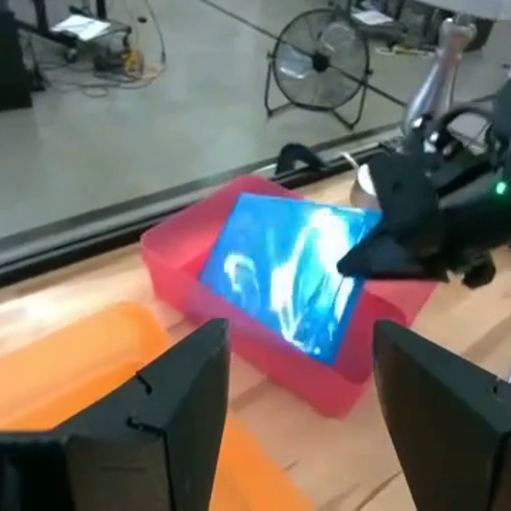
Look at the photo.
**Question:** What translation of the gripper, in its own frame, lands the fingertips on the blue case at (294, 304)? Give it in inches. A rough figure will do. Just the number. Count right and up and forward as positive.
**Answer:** 1, -4, 10

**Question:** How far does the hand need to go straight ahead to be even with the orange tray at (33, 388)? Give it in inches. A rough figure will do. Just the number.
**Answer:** 8

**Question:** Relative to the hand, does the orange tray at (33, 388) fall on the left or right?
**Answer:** left

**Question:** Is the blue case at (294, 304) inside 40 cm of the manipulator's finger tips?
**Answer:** yep

